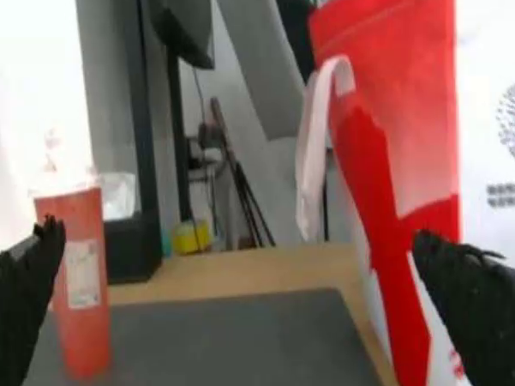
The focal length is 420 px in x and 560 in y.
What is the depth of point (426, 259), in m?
0.11
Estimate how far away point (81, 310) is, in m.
0.49
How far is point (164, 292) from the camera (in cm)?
75.1
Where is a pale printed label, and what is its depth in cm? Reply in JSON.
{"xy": [80, 254], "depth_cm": 47.8}
